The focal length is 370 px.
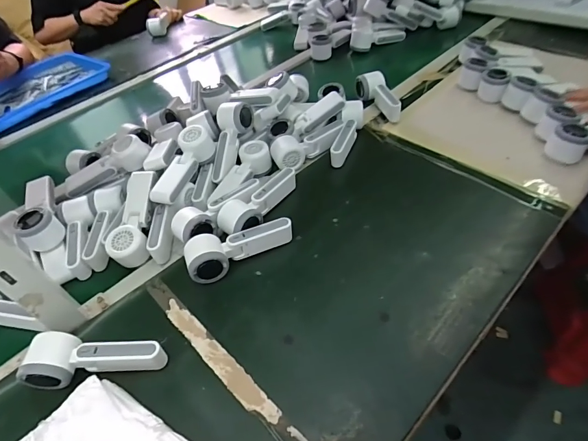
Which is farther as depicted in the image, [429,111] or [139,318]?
[429,111]

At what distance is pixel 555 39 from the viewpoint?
0.974 m

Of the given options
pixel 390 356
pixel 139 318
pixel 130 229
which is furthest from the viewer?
pixel 130 229

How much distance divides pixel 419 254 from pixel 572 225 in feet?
1.858

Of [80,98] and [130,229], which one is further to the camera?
[80,98]

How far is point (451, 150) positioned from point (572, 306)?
1.747ft

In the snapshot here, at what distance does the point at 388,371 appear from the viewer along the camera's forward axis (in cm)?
44.8

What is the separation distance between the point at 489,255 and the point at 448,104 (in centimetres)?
47.3

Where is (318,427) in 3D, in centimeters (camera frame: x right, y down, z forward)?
(2.8, 23.1, 41.2)

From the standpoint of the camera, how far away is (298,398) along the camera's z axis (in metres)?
0.438

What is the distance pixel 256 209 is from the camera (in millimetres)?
601

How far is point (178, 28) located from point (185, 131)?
97.4cm

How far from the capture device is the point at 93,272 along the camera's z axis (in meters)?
0.608

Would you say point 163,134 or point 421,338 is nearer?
point 421,338

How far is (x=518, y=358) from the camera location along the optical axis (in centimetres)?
107.1

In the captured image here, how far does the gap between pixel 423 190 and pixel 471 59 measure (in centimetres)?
40.0

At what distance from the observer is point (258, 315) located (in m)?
0.516

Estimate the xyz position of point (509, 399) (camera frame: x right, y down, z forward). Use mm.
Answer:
(575, 478, 986)

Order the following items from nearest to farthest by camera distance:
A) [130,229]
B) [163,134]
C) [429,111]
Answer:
[130,229] < [163,134] < [429,111]

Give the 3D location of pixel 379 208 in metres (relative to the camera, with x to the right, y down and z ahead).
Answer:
(0.143, -0.020, 0.618)

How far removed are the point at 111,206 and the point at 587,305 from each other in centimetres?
110.7

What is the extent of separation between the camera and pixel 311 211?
64.3 centimetres

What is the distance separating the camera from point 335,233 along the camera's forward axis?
0.607 metres
